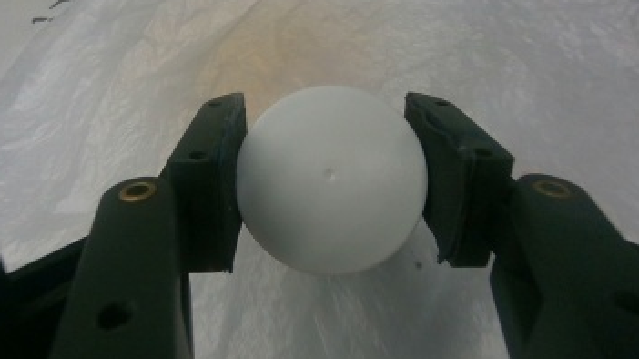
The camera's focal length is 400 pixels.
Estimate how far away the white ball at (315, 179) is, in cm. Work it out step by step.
Physical span ≈ 3.7 cm
Opposite edges: (237, 179), (426, 179)
Span in the image = 426 - 237 = 189 px
Depth = focal length × physical span / span in the image = 400 × 3.7 / 189 = 7.8 cm
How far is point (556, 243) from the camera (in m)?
0.051
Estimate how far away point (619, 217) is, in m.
0.122
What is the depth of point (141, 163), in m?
0.175
